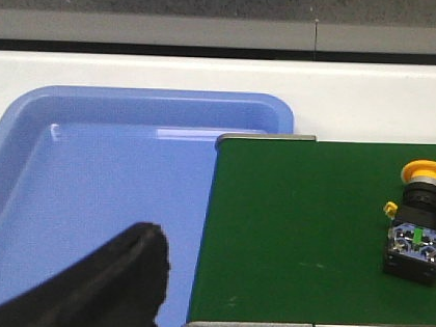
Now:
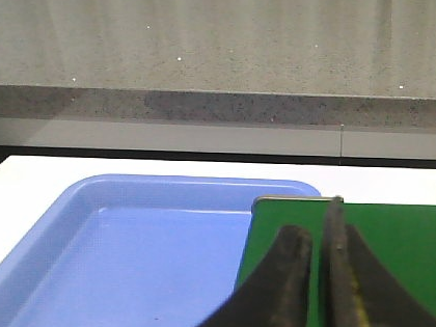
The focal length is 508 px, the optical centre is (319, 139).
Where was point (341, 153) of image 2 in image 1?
[315, 47]
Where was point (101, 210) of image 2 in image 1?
[52, 127]
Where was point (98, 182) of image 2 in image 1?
[42, 97]
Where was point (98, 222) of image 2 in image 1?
[50, 143]
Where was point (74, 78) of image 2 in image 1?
out of view
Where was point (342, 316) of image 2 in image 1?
on the gripper
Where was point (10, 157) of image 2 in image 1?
out of view
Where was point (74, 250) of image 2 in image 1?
[28, 181]
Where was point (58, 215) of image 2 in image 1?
[2, 145]
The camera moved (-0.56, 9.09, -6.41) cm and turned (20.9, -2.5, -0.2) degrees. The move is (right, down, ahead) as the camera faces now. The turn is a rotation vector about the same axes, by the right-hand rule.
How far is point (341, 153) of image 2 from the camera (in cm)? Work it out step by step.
In image 1: (315, 47)
Lens distortion: small
Corrected for the turn = (315, 47) rotated by (-20.9, 2.5, 0.2) degrees = (337, 234)
Parallax in y = 234 - 153 = 81 px
Pixels from centre = 234 - 139 = 95 px
Depth = (focal length * move down - pixels from centre * move ahead) / parallax = (508 * 9.09 - 95 * (-6.41)) / 81 = (4617.72 - (-608.95)) / 81 = 5226.67 / 81 = 64.5 cm
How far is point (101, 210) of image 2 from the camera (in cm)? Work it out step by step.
In image 1: (52, 127)
Lens distortion: small
Corrected for the turn = (52, 127) rotated by (-20.9, 2.5, 0.2) degrees = (65, 316)
Parallax in y = 316 - 210 = 106 px
Pixels from centre = 316 - 139 = 177 px
Depth = (focal length * move down - pixels from centre * move ahead) / parallax = (508 * 9.09 - 177 * (-6.41)) / 106 = (4617.72 - (-1134.57)) / 106 = 5752.29 / 106 = 54.3 cm
